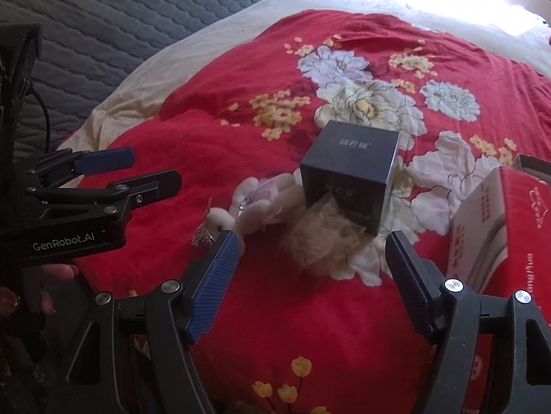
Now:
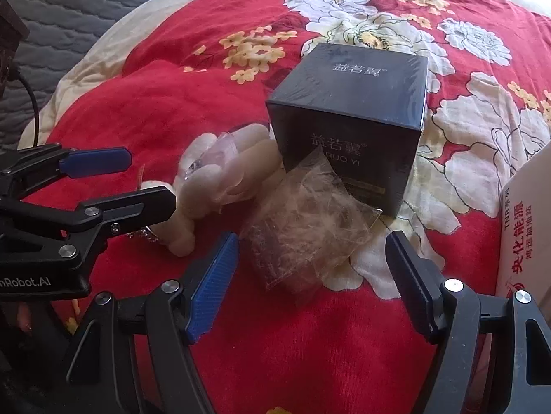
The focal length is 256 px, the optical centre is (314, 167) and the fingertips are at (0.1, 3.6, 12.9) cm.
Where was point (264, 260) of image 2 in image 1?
[298, 255]
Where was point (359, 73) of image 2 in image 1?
[354, 147]
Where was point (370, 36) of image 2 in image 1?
[365, 103]
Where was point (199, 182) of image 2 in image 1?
[255, 210]
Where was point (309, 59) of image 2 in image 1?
[323, 133]
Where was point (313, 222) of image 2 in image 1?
[327, 234]
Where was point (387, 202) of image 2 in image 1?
[371, 224]
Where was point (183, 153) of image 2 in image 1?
[235, 190]
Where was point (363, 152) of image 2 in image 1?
[355, 195]
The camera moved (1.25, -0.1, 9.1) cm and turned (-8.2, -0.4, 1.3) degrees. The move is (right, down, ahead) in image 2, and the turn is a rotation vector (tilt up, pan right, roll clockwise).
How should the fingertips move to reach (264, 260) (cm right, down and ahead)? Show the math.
In image 1: (298, 255)
Lens distortion: small
Without the rotation = (298, 255) rotated by (8.2, 0.4, -1.3) degrees = (302, 216)
Parallax in y = 216 - 260 = -44 px
Pixels from centre = 216 - 167 = 49 px
Depth = (focal length × move down - pixels from centre × move ahead) / parallax = (256 × (-0.1) - 49 × 9.1) / (-44) = (-25.6 - 445.9) / (-44) = -471.5 / (-44) = 10.7 cm
Right of the camera ≈ -2.3 cm
Down from the camera ≈ 4.1 cm
Offset = (right, down, depth) - fingertips = (-2.3, 4.1, 10.7) - (0.1, 3.6, 12.9) = (-2.4, 0.5, -2.2) cm
Between the fingers? maybe
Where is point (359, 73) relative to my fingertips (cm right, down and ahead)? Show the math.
In image 1: (354, 147)
Lens distortion: too large to triangulate
Estimated depth ≈ 12.6 cm
Right of the camera ≈ 2.4 cm
Down from the camera ≈ -4.9 cm
Offset = (right, down, depth) - fingertips = (2.4, -4.9, 12.6) - (0.1, 3.6, 12.9) = (2.3, -8.5, -0.3) cm
Between the fingers? no
